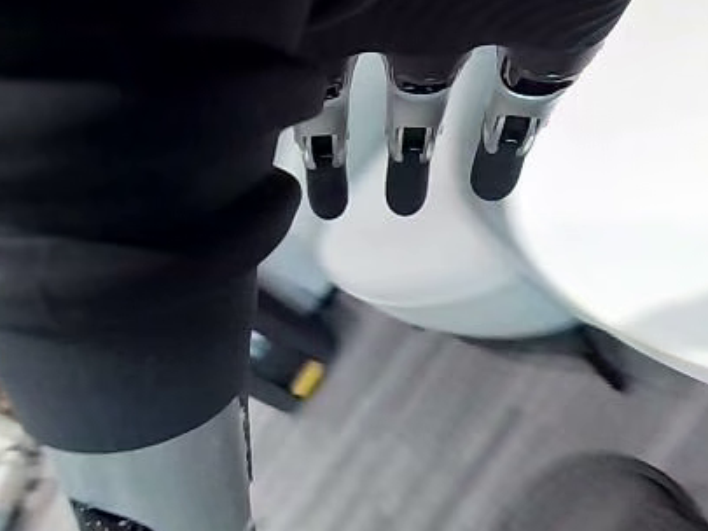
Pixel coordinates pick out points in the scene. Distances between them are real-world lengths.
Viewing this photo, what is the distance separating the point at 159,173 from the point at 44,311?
0.019m

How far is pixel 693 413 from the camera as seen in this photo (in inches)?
30.37

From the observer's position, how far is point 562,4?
77 mm

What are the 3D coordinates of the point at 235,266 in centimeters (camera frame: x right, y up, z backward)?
(-1.3, 0.0, -5.9)

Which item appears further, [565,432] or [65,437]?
[565,432]

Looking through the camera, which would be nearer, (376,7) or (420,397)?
(376,7)

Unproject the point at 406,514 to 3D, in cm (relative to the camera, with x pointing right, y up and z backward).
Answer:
(11.0, -52.3, -106.9)

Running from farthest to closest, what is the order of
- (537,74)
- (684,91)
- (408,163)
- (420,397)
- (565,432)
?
(420,397) → (565,432) → (684,91) → (408,163) → (537,74)

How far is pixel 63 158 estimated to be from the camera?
45 mm

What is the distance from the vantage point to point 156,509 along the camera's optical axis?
2.74 inches

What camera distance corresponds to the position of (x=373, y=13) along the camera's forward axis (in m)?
0.073

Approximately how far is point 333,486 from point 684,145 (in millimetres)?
1232

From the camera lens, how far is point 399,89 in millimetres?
142

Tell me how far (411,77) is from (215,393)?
9.7cm

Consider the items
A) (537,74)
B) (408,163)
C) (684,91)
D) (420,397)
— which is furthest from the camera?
(420,397)

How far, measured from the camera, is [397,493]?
112.5 centimetres

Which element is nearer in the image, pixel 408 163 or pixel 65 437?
pixel 65 437

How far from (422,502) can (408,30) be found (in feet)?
3.680

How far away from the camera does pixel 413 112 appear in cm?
15.1

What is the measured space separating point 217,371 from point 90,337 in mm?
16

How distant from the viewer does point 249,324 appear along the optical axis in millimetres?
68

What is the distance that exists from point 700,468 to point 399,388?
710 millimetres

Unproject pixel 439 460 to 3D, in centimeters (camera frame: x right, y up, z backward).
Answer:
(18.0, -41.1, -108.8)
